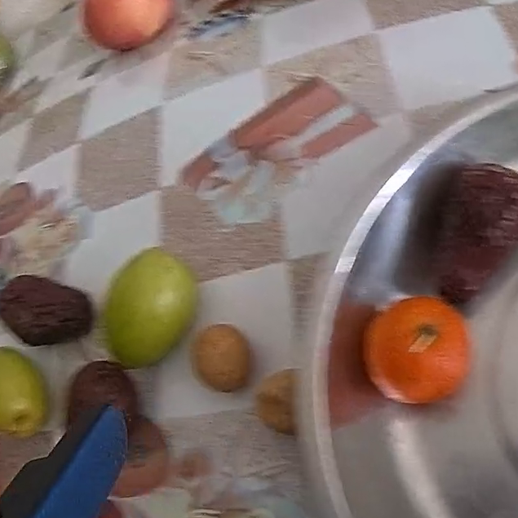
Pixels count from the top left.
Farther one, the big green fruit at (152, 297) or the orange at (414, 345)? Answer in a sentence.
The big green fruit is further away.
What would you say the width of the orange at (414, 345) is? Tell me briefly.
0.035 m wide.
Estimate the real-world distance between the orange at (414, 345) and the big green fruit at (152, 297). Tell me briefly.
Around 0.104 m, point to point.
